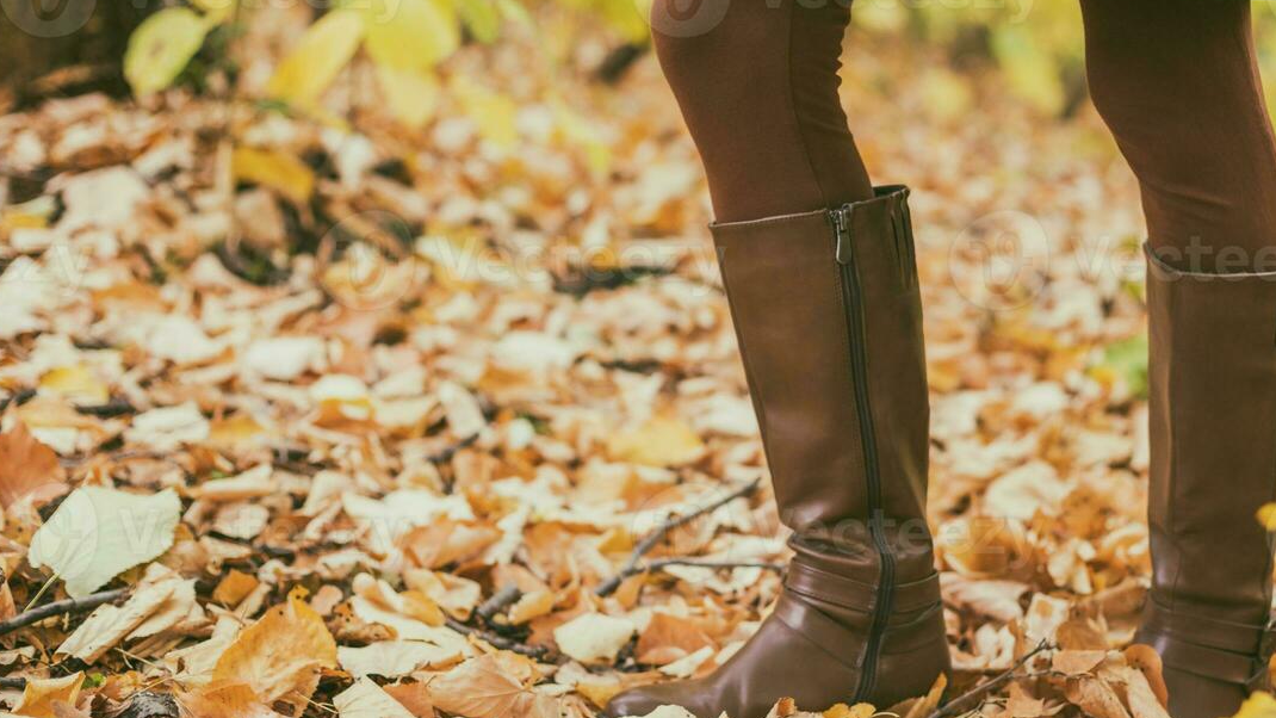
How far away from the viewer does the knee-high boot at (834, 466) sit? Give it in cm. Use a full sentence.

The camera is separated from the knee-high boot at (834, 466) by 122.4 centimetres.

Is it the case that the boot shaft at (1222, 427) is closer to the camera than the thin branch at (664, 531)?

yes

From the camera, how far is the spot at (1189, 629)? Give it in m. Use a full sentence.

From where the picture was taken, the spot at (1189, 629) is about 1.250 metres away.

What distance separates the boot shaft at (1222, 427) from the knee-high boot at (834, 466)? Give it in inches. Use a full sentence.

The boot shaft at (1222, 427) and the knee-high boot at (834, 466) sit about 11.6 inches from each other.

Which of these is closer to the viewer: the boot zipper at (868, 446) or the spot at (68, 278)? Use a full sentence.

Of the boot zipper at (868, 446) and the spot at (68, 278), the shallower in depth is the boot zipper at (868, 446).

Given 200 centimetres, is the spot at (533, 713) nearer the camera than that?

yes

